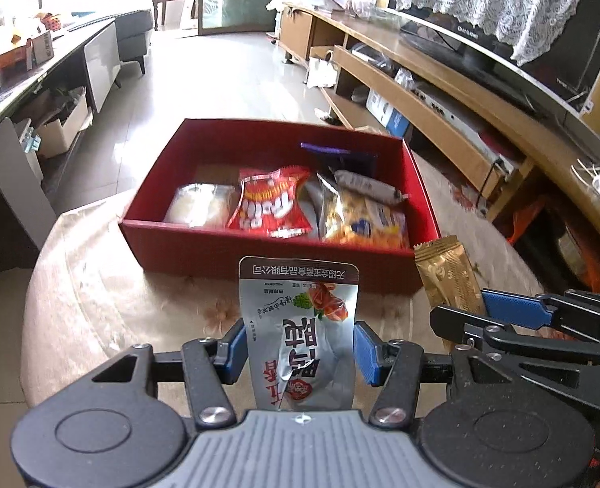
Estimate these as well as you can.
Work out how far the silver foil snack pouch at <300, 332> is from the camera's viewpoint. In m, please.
0.140 m
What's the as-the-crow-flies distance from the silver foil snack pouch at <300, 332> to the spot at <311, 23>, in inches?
51.7 in
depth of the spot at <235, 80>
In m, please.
1.259 m
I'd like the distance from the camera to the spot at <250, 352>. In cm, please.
13.2 cm
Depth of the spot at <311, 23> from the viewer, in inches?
40.0 in
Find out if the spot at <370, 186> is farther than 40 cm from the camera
No
